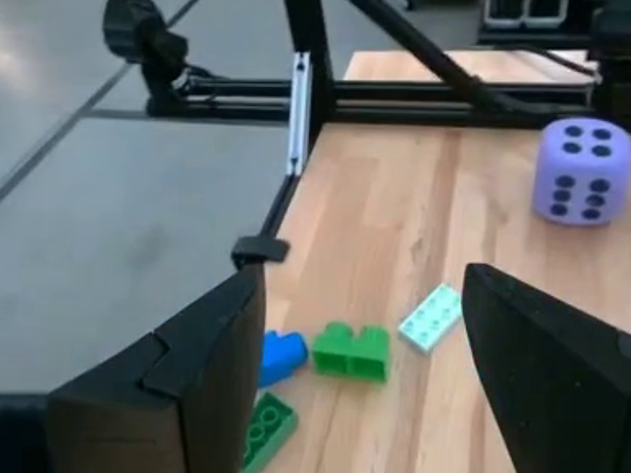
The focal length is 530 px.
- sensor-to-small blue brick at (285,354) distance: 44.8 cm
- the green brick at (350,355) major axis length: 6.2 cm
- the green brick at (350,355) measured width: 3.8 cm
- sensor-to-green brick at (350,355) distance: 43.4 cm
